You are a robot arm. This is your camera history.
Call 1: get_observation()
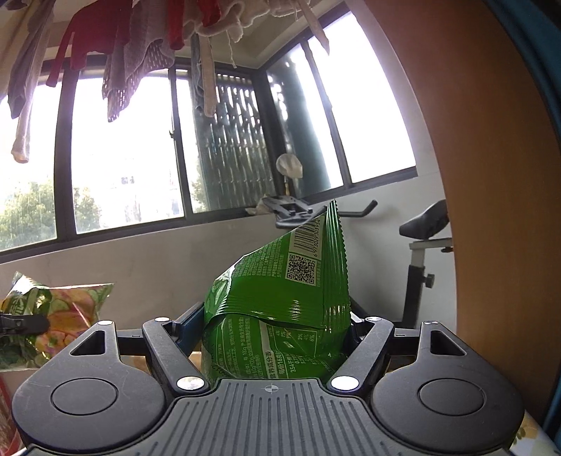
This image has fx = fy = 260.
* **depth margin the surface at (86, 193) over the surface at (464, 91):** 851mm
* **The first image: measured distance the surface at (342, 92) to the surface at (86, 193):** 1688mm
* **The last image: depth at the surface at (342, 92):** 1439mm
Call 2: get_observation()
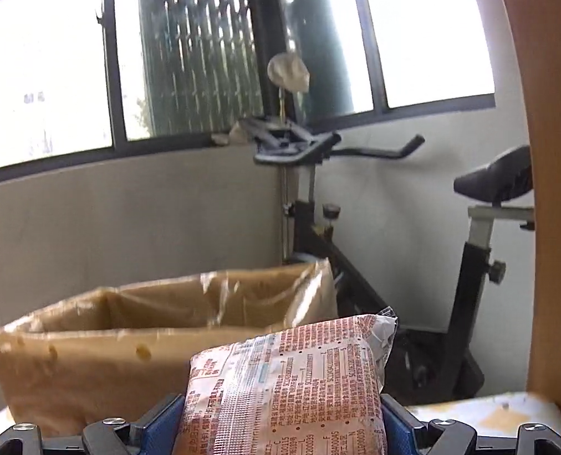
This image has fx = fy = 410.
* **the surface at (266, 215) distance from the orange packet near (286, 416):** 1625mm
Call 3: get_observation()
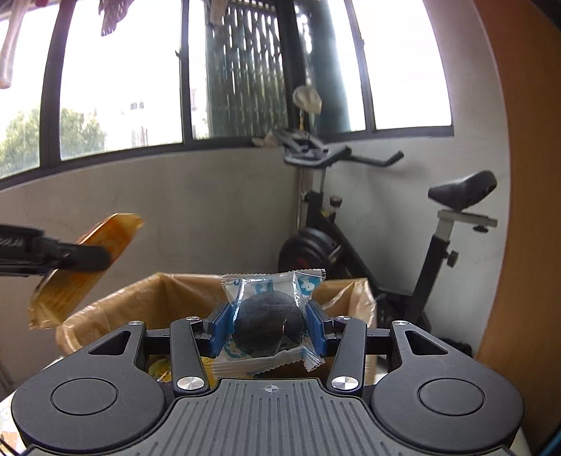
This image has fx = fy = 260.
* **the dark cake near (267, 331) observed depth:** 116mm
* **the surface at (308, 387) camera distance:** 56mm
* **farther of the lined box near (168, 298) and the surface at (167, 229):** the surface at (167, 229)
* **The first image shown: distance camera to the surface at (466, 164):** 421mm
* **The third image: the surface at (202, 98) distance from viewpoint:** 1366mm
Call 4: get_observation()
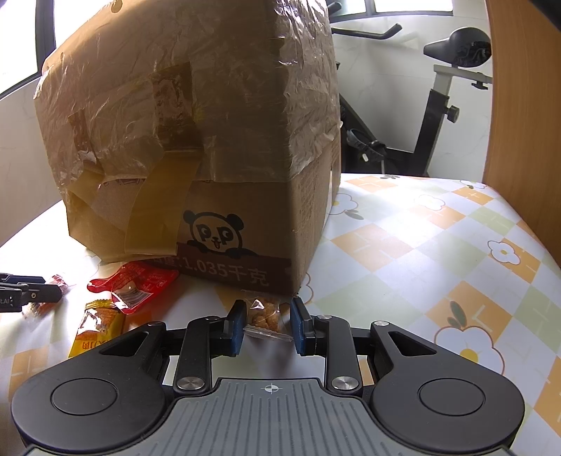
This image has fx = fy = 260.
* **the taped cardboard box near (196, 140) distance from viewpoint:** 140mm
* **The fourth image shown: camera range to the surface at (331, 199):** 283mm
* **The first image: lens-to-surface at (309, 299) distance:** 103mm
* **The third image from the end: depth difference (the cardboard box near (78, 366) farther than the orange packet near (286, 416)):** 164mm
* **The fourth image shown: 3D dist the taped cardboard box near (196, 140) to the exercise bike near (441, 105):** 825mm
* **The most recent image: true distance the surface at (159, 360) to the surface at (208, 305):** 121mm
